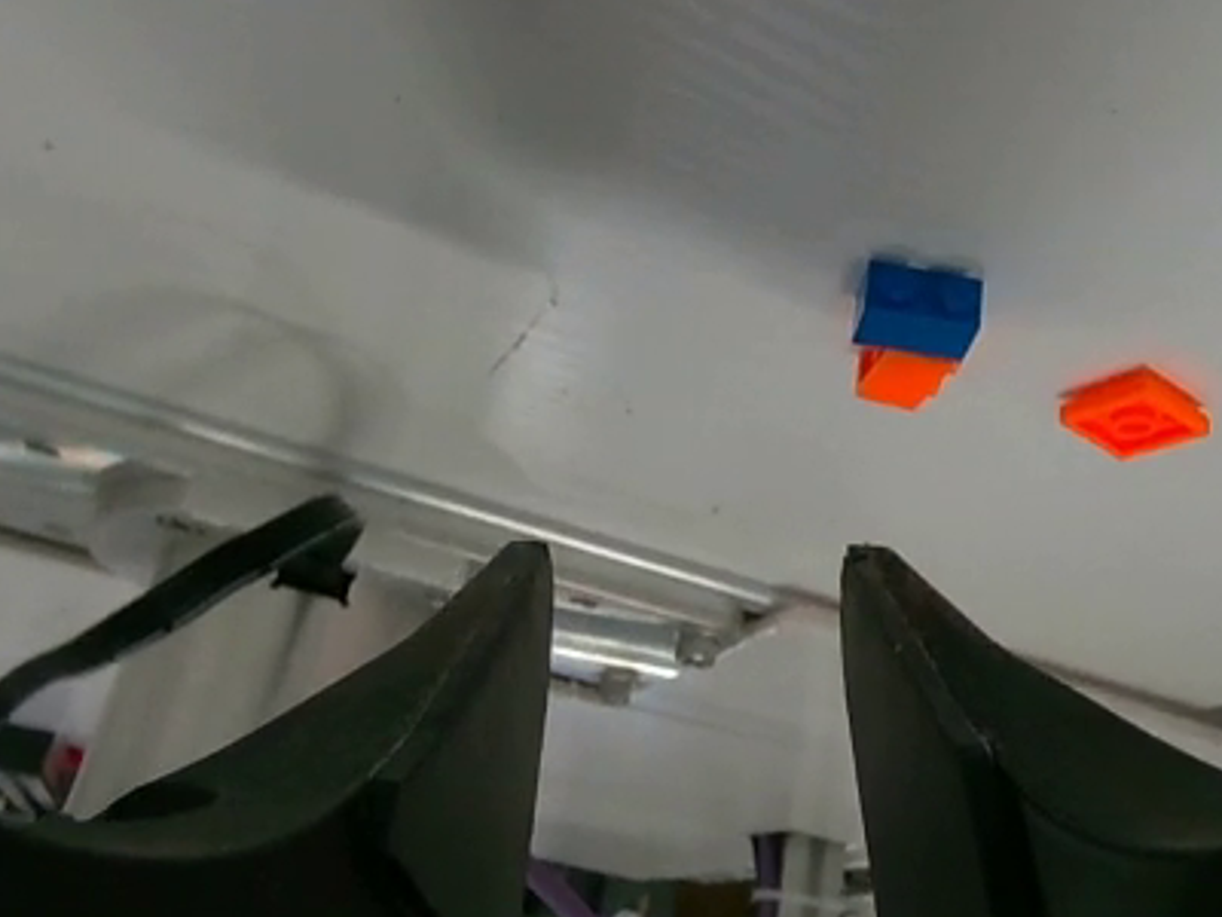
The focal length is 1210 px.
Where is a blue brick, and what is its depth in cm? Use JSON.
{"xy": [921, 310], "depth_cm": 15.9}
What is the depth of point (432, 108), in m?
0.146
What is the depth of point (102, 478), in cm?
25.3
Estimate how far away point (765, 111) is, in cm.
13.8
